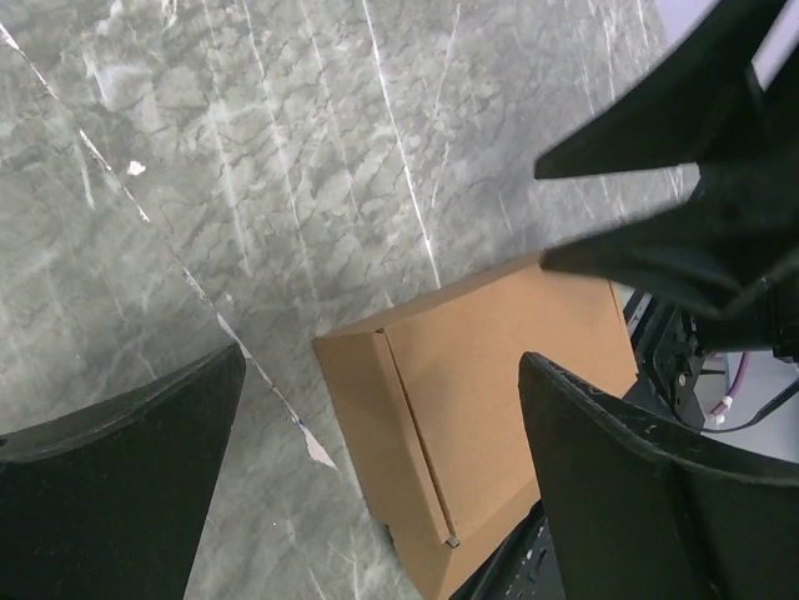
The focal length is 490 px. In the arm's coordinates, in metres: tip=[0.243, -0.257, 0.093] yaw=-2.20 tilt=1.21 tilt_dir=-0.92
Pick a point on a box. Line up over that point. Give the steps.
Box: at (420, 375)
Going straight down, the gripper lands at: (271, 376)
Offset right in the image: about 0.041 m
Offset up in the image: about 0.000 m
Image right, in the arm's axes = (cos(yaw), sin(yaw)) = (cos(-2.20), sin(-2.20)) = (-0.589, -0.808)
Image up, in the arm's axes = (-sin(yaw), cos(yaw)) = (0.808, -0.589)
Move = offset right * image right + offset up * image up = 0.041 * (-0.589, -0.808) + 0.000 * (0.808, -0.589) = (-0.024, -0.033) m
Target = tip + move = (0.243, -0.257) + (-0.024, -0.033) = (0.219, -0.290) m
Distance to move = sqrt((-0.024)^2 + (-0.033)^2) = 0.041 m
Lined up already (within 0.02 m)? 0.041 >= 0.02, so no
